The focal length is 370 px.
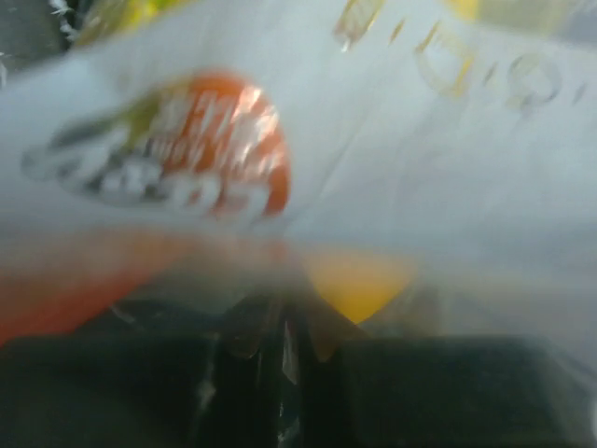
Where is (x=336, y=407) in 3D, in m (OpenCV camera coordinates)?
(0.004, 0.016, 0.032)

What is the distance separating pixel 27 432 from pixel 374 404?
28 mm

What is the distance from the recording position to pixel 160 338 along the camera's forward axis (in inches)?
1.33

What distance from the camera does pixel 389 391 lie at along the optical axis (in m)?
0.03

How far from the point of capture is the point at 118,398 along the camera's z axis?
3.0 centimetres

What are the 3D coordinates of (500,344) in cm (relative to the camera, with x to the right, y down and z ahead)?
(1.9, 1.1, 3.3)

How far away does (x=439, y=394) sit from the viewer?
0.03 m

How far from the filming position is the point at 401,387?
0.100 feet

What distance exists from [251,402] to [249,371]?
14 millimetres

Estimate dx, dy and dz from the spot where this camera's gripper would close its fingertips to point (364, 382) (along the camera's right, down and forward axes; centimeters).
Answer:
(0.8, -0.6, -11.8)

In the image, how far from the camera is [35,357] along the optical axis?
0.03 metres

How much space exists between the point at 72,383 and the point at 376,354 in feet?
0.09

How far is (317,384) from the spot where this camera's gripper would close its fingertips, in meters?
0.10

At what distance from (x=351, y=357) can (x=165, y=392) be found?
0.63 inches

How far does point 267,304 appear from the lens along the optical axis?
100 millimetres

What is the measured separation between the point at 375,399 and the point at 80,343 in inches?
1.05

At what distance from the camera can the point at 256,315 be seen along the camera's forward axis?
3.54 inches

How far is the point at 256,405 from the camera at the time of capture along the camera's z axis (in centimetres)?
5.6

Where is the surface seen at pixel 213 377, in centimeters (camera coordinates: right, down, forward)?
(-0.8, 1.5, 3.6)
